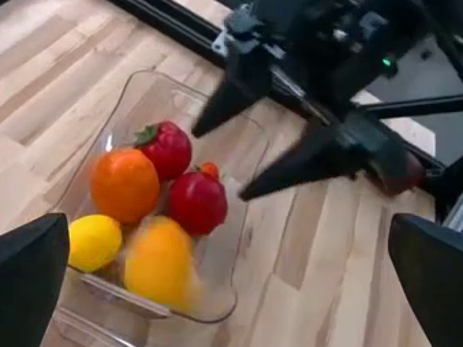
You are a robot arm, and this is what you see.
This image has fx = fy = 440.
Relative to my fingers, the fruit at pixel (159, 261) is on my left.
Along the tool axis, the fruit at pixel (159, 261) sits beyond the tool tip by 9.6 in.
